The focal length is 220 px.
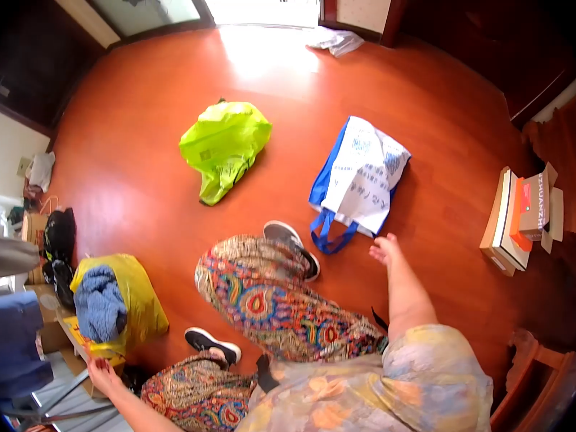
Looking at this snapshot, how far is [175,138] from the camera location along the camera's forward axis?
79.9 cm

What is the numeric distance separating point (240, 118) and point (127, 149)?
0.610 meters

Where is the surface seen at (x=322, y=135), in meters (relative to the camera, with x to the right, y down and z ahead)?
(0.132, -0.306, 0.797)

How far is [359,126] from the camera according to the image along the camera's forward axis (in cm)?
68.8

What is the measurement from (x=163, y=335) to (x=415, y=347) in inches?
36.82

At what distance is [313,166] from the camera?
0.785 m

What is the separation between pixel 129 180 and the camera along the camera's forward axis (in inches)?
32.31

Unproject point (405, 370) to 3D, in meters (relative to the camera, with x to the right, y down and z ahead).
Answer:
(0.113, 0.145, 0.150)

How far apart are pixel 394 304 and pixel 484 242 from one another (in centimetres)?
64.8

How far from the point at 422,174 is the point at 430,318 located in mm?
649

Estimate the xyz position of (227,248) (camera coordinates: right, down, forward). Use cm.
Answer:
(-9.9, 5.4, 35.3)

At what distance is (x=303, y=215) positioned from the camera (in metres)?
0.734

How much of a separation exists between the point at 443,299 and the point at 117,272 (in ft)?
3.850

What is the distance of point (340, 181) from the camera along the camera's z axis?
0.687 metres

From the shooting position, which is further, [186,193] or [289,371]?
[186,193]

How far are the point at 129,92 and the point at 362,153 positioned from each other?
1214 mm

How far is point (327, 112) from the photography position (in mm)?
813

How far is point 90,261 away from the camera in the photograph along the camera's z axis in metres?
0.468

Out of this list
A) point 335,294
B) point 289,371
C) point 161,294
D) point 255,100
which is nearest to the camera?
point 289,371

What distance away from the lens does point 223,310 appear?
0.310 m

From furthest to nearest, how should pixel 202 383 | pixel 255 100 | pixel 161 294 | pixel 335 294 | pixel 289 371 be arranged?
pixel 255 100 → pixel 161 294 → pixel 335 294 → pixel 202 383 → pixel 289 371

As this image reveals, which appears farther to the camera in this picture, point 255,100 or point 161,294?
point 255,100

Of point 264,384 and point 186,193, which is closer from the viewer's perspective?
point 264,384
